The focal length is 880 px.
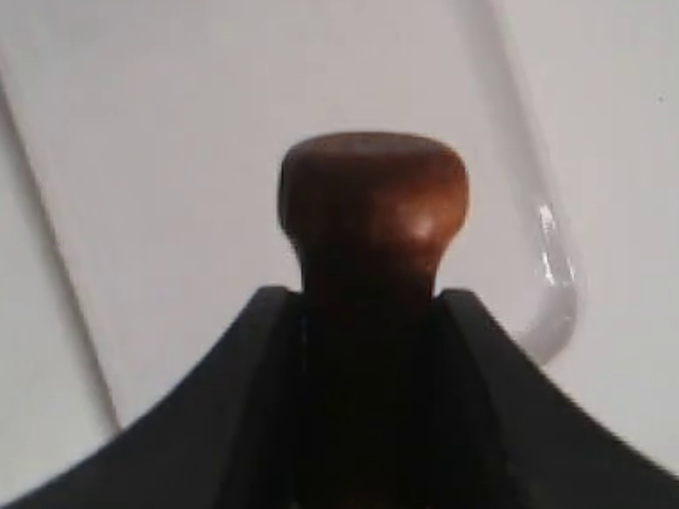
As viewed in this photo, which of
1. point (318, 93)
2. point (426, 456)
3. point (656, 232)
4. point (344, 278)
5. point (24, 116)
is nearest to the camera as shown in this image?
point (426, 456)

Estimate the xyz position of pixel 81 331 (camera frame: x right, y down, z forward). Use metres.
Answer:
(-0.080, 0.024, 0.279)

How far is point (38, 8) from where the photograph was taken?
0.885ft

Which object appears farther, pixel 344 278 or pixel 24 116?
pixel 24 116

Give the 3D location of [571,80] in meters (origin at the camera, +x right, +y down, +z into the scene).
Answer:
(0.106, -0.079, 0.395)

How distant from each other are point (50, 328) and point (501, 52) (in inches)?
8.41

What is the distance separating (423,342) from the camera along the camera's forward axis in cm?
10.0

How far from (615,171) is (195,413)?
360mm

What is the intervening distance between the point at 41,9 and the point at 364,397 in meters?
0.213

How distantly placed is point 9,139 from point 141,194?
0.145ft

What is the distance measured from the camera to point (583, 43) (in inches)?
15.75

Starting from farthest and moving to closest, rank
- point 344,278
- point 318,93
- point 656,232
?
point 656,232 → point 318,93 → point 344,278

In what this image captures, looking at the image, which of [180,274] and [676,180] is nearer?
[180,274]

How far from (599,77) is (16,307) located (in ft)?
0.904

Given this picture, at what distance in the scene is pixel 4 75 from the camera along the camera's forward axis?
10.41 inches

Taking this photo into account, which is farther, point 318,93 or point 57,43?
point 318,93

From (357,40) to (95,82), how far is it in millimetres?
104

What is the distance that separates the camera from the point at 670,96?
1.419ft

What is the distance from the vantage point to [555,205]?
0.383 meters

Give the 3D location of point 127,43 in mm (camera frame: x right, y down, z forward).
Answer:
(-70, -69, 285)

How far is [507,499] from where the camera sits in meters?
0.071

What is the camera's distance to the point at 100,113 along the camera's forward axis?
28.1 centimetres

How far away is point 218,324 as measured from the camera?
11.99 inches
